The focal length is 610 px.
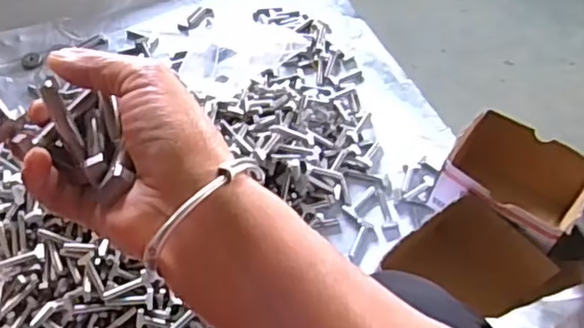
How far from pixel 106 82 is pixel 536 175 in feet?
2.214

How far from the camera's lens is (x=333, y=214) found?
81.0 centimetres

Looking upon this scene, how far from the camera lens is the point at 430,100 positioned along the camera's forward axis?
3.025 feet

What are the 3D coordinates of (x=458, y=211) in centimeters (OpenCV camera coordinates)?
(19.1, 5.1, 75.5)

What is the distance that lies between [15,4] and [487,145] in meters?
0.826

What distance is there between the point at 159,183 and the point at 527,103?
78.1 cm

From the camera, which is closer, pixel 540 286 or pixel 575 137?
pixel 540 286

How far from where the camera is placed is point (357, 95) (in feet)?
3.016

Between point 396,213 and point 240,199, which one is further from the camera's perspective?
point 396,213

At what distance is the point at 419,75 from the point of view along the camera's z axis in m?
0.948

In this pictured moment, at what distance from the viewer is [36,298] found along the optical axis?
2.293 ft

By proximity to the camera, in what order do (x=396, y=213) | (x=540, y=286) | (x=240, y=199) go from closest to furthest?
(x=240, y=199) → (x=540, y=286) → (x=396, y=213)

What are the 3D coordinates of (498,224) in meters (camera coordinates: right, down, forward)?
(0.228, 0.063, 0.732)

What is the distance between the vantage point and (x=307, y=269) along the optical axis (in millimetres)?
237

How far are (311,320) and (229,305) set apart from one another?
3.2cm

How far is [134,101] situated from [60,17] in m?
0.847

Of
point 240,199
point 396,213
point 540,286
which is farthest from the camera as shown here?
point 396,213

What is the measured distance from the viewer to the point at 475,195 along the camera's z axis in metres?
0.737

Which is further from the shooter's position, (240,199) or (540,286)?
(540,286)

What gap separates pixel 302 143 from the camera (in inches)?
32.43

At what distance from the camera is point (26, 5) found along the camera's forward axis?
1.034 m

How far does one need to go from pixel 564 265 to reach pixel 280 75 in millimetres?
445

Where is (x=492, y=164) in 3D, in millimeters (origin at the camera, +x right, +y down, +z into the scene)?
(258, -4, 841)
